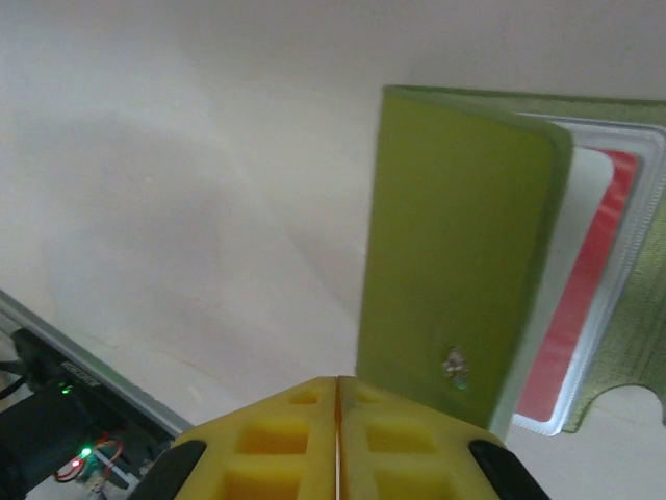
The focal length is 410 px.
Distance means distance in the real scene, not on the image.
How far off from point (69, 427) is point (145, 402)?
0.071 m

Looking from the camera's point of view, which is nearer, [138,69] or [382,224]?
[382,224]

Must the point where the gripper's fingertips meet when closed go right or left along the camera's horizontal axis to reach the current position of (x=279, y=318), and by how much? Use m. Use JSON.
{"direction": "left", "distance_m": 0.026}

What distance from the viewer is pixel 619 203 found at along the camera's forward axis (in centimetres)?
10.9

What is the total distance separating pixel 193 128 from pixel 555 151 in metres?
0.149

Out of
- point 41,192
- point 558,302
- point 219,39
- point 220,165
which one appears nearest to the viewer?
point 558,302

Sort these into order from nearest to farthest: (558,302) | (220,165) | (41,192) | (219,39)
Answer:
(558,302)
(219,39)
(220,165)
(41,192)

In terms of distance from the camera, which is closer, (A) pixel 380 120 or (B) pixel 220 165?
(A) pixel 380 120

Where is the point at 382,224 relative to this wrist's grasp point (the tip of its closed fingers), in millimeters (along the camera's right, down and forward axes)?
(15, -42, 40)

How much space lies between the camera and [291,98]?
15.2 cm

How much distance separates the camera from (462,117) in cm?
10.3

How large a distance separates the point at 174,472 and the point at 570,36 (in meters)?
0.129

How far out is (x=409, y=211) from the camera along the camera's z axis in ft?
0.404

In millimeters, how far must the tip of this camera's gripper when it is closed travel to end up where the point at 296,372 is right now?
113

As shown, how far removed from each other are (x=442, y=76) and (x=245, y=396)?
0.192 m

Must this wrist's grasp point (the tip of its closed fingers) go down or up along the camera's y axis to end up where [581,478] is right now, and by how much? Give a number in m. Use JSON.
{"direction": "down", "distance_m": 0.047}

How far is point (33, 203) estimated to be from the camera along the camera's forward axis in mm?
285

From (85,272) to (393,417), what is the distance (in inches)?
10.81

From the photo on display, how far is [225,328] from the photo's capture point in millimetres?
220

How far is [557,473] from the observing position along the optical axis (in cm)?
14.7

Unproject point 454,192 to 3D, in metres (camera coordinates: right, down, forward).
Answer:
(0.033, -0.015, 0.109)

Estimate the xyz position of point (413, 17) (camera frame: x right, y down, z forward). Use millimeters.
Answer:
(25, -70, 122)

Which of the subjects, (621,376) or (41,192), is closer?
(621,376)

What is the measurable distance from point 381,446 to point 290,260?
11.4 cm

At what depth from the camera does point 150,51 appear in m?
0.181

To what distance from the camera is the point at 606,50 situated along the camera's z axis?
10.2cm

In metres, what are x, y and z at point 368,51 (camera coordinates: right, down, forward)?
(0.012, -0.064, 0.132)
